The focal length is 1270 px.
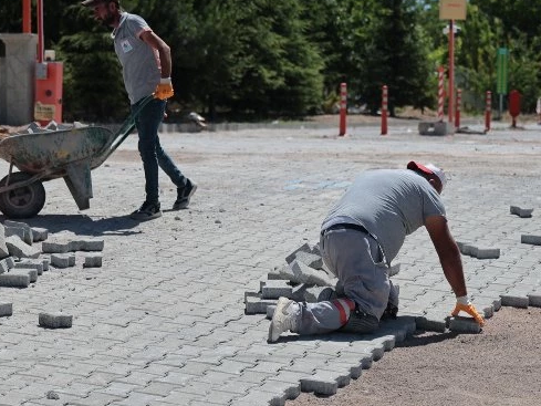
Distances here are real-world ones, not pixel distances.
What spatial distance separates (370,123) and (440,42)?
19809 mm

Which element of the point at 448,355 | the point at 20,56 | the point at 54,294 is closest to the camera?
the point at 448,355

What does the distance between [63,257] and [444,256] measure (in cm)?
316

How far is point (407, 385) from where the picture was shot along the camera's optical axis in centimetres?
634

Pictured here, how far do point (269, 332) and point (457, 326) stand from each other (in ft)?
3.81

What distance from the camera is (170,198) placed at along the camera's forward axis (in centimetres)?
1327

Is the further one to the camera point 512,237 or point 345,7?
point 345,7

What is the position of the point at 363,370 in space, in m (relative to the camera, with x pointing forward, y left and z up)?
(6.61, -0.48, -0.87)

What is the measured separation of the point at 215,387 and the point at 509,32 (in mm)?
51563

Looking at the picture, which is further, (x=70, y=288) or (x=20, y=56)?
(x=20, y=56)

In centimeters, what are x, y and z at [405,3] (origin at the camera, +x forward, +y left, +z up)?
(4055, -430, 634)

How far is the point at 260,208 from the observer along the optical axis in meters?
12.7

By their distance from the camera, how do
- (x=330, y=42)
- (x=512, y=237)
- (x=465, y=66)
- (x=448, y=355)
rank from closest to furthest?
(x=448, y=355), (x=512, y=237), (x=330, y=42), (x=465, y=66)

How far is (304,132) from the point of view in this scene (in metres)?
30.0

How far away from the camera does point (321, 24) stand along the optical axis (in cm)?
4349

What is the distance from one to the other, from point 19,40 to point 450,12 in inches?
438

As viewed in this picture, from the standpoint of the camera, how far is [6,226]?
9667 mm

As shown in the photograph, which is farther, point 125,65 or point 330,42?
point 330,42

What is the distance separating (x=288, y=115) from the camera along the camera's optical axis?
38.1 metres

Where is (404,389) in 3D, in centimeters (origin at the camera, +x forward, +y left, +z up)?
(625, -66, -92)

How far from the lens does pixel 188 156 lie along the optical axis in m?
19.0

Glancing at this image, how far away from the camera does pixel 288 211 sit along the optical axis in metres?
12.4

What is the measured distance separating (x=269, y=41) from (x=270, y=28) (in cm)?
146
